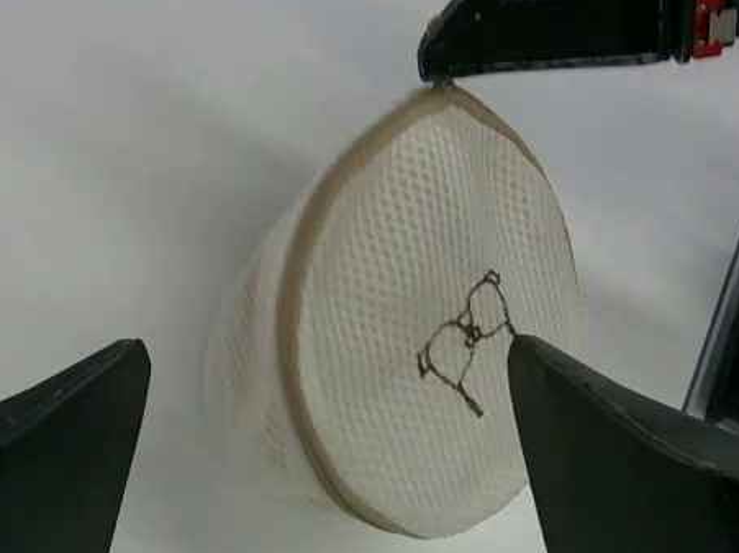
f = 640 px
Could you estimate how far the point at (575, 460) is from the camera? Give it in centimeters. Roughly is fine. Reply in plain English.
That's 11 centimeters.
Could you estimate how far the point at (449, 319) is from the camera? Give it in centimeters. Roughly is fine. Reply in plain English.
That's 22 centimeters.
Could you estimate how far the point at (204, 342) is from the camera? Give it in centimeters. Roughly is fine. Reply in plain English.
That's 34 centimeters.
